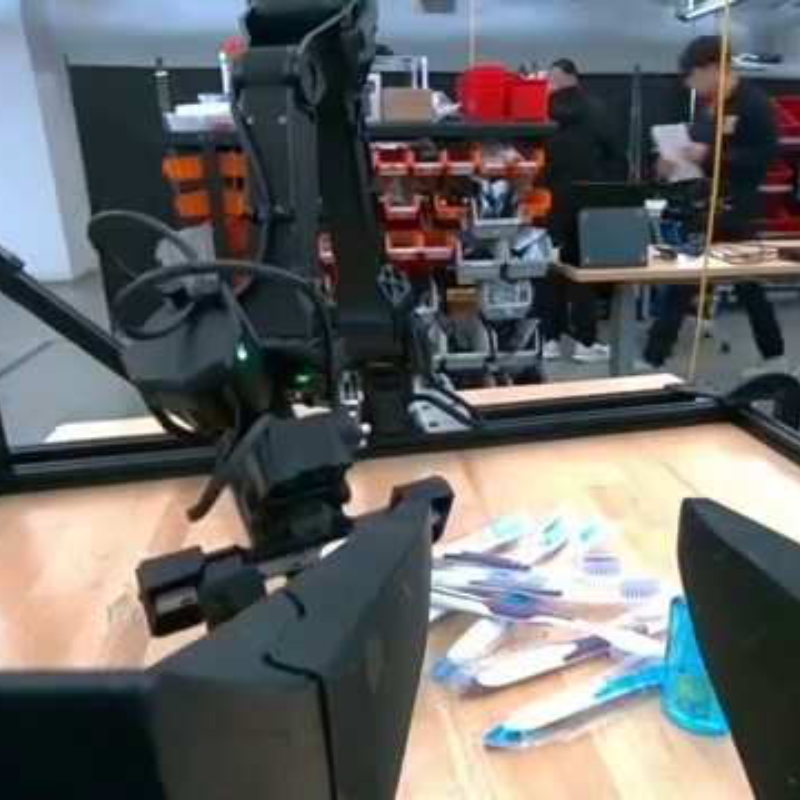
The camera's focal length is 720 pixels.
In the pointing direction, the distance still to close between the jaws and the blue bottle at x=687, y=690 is 186 mm.
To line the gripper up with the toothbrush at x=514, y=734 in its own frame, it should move 3 mm right and 222 mm down.
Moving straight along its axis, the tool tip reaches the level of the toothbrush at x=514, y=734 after 177 mm.
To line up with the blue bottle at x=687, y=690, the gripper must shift right.
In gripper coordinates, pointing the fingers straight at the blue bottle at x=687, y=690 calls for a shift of 89 mm right and 202 mm down.
